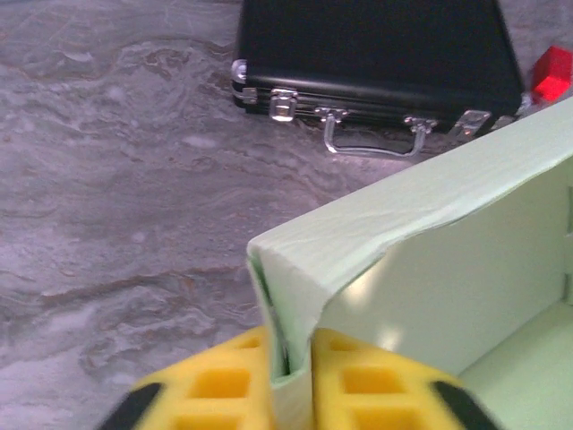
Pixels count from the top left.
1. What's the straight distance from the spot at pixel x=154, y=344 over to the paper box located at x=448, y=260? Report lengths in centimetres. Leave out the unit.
23.9
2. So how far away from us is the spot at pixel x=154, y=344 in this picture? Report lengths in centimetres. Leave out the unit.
27.9
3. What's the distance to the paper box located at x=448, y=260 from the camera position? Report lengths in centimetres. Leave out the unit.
13.2
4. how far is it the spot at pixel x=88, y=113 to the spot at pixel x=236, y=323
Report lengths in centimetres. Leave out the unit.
26.6
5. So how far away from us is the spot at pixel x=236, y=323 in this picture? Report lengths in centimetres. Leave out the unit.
29.1
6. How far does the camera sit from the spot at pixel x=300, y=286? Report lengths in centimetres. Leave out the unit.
6.1
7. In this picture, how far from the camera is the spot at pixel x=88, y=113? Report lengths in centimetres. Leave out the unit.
36.2
